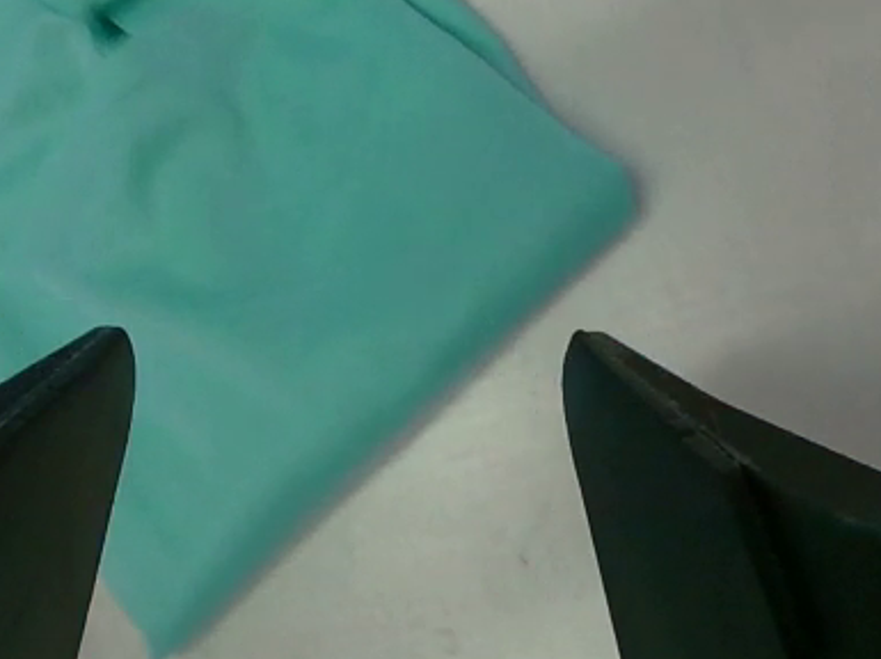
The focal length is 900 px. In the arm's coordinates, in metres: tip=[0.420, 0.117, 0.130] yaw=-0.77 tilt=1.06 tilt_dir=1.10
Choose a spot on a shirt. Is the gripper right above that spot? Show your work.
Shirt: at (193, 113)
Going straight down, the gripper lands at: (543, 333)
Error right in the image ≈ -0.115 m
Error up in the image ≈ 0.075 m
Image right, in the arm's axes = (cos(yaw), sin(yaw)) = (cos(-0.77), sin(-0.77)) = (0.718, -0.696)
Image up, in the arm's axes = (-sin(yaw), cos(yaw)) = (0.696, 0.718)
Move = error right × image right + error up × image up = -0.115 × (0.718, -0.696) + 0.075 × (0.696, 0.718) = (-0.030, 0.134) m
Target = tip + move = (0.420, 0.117) + (-0.030, 0.134) = (0.390, 0.251) m
Length of the move = √((-0.030)² + 0.134²) = 0.137 m
Lined up (within 0.02 m)? 0.137 ≥ 0.02, so no
